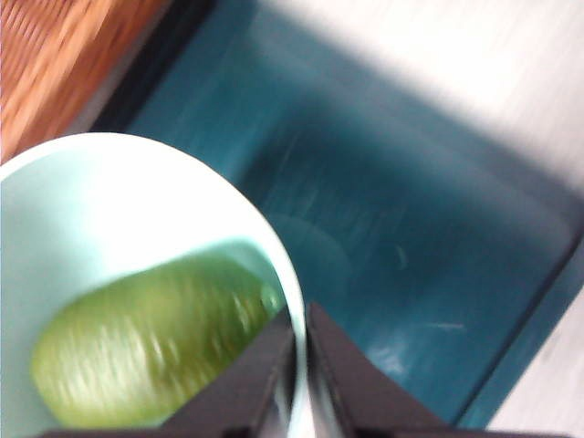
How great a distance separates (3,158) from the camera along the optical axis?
192 millimetres

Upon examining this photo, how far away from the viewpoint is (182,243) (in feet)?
0.493

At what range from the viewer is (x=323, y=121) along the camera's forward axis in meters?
0.228

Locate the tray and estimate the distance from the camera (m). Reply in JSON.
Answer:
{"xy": [411, 256], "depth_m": 0.214}

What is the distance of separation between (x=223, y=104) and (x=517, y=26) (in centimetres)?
16.5

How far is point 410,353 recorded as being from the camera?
21.0 cm

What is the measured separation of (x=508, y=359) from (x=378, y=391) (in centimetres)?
15.8

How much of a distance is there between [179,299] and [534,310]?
0.172m

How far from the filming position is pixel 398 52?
0.226 metres

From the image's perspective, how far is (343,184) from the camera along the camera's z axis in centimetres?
22.3

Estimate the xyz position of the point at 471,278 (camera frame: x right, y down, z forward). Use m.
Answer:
(0.087, 0.031, 0.209)

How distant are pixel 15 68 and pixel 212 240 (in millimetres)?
213

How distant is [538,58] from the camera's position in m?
0.215

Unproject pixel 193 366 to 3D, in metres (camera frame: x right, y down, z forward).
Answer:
(-0.030, 0.042, 0.116)

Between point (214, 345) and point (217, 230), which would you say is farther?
point (217, 230)

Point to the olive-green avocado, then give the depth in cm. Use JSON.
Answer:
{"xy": [156, 342], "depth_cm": 11.5}

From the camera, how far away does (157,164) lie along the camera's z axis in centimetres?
12.2

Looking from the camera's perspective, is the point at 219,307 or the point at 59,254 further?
the point at 59,254
